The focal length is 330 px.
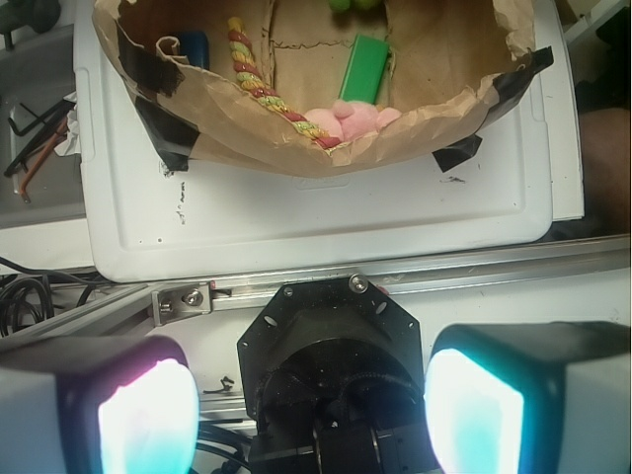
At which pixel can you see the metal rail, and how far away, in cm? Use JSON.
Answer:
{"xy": [395, 281], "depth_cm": 26.1}

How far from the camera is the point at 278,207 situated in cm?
25.5

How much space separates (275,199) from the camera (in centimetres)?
25.5

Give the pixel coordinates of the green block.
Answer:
(365, 67)

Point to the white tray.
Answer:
(316, 222)

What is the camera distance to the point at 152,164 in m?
0.255

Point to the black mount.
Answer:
(326, 350)

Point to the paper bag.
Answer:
[326, 152]
